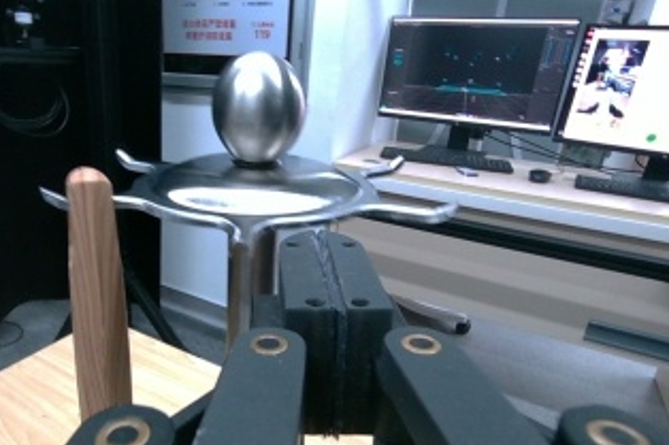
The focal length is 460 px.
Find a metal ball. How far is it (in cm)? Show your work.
Location: (258, 103)
Edge pixels: (258, 52), (258, 162)
Span in pixels = 162 − 52 = 110 px
Real span ≈ 3.5 cm
Depth = focal length × real span ÷ span in pixels = 460 × 3.5 ÷ 110 = 14.6 cm
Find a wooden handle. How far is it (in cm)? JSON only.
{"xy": [92, 294], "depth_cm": 15.9}
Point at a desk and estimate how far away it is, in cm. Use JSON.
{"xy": [574, 213], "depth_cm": 117.6}
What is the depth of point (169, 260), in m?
1.996
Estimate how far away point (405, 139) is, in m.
1.947
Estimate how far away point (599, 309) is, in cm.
125.6
